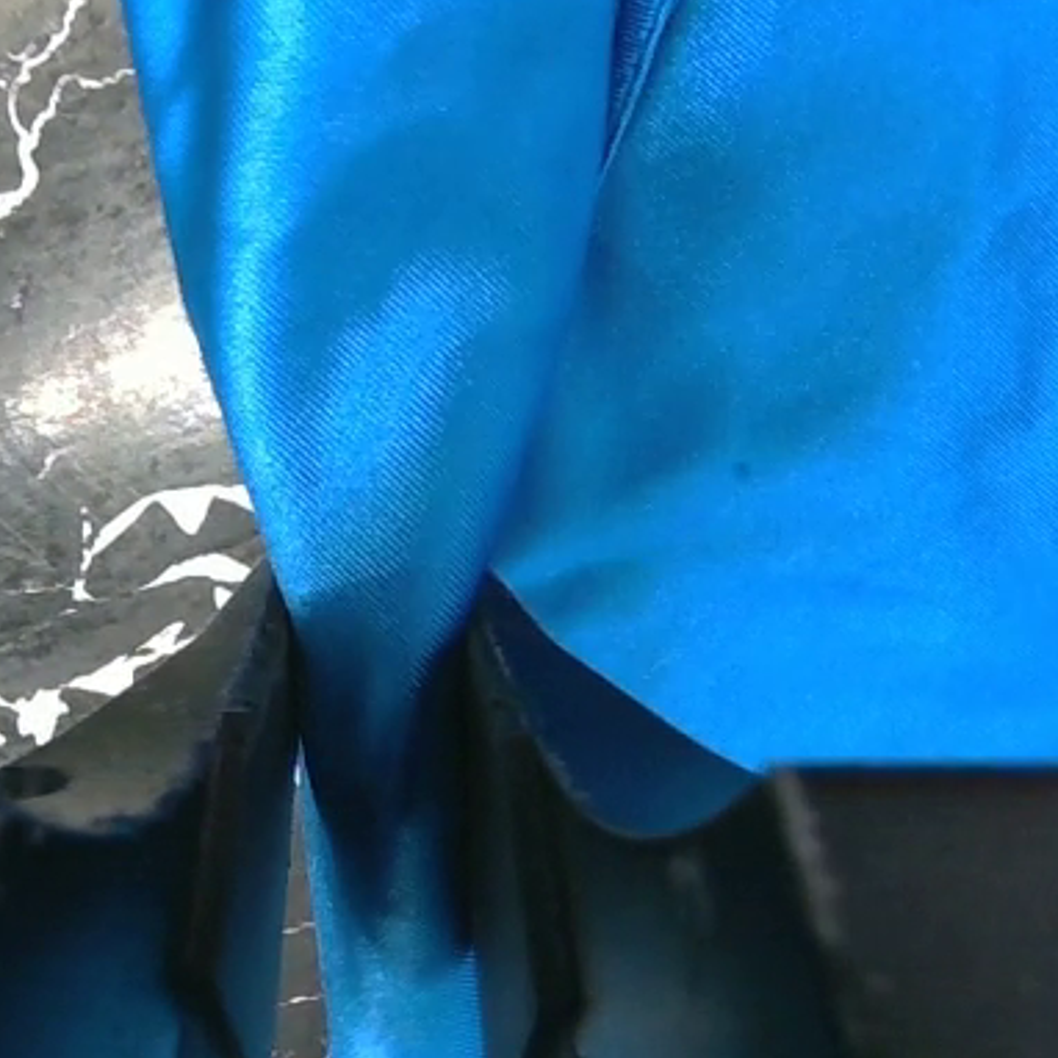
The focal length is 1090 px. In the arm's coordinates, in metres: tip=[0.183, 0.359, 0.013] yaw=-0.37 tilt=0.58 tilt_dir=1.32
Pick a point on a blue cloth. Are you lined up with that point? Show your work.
Blue cloth: pixel (718, 214)
Going straight down, the gripper lands at: (375, 576)
Error right in the picture ≈ 0.041 m
Error up in the picture ≈ 0.049 m
Picture right, in the arm's axes = (cos(yaw), sin(yaw)) = (cos(-0.37), sin(-0.37)) = (0.932, -0.362)
Picture up, in the arm's axes = (-sin(yaw), cos(yaw)) = (0.362, 0.932)
Move = error right * picture right + error up * picture up = 0.041 * (0.932, -0.362) + 0.049 * (0.362, 0.932) = (0.056, 0.031) m
Target = tip + move = (0.183, 0.359) + (0.056, 0.031) = (0.239, 0.390) m
Distance to move = sqrt(0.056^2 + 0.031^2) = 0.064 m
Lined up (within 0.02 m)? 0.064 >= 0.02, so no
